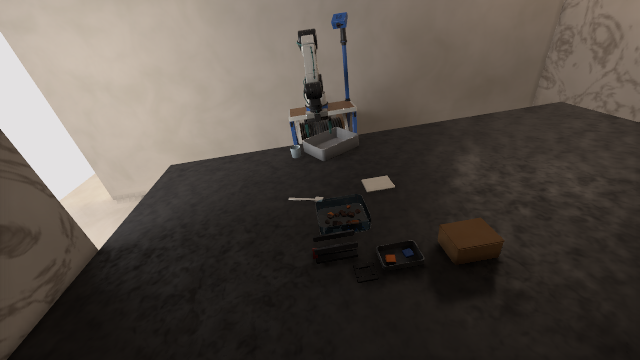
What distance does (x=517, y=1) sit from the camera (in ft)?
7.67

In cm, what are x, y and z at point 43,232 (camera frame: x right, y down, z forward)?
(-84.3, 16.0, 78.1)

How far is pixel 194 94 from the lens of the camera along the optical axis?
2423 mm

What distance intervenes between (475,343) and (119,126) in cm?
312.1

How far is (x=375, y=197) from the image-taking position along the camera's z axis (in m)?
1.03

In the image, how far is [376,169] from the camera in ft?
3.97

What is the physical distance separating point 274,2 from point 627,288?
8.406 ft

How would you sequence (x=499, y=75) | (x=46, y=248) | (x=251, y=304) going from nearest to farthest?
(x=251, y=304) → (x=46, y=248) → (x=499, y=75)

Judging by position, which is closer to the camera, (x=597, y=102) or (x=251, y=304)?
(x=251, y=304)

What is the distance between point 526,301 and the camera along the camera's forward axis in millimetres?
607

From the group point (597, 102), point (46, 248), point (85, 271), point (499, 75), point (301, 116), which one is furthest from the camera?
point (499, 75)

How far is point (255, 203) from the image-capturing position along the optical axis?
1.10 metres

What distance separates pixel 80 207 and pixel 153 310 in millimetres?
3048

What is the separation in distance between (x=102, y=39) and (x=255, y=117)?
1354mm

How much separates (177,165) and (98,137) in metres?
1.68

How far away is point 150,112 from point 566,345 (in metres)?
3.04

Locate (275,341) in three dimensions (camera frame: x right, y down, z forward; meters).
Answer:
(-0.104, 0.379, 0.601)

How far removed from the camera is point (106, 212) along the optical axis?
2.68 metres

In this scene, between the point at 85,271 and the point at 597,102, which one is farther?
the point at 597,102

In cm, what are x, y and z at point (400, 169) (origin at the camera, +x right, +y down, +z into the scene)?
(37.2, -4.9, 118.4)

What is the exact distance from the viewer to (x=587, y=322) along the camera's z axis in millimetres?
553

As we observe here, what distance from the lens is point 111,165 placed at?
105.47 inches

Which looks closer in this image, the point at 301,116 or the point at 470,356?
the point at 470,356
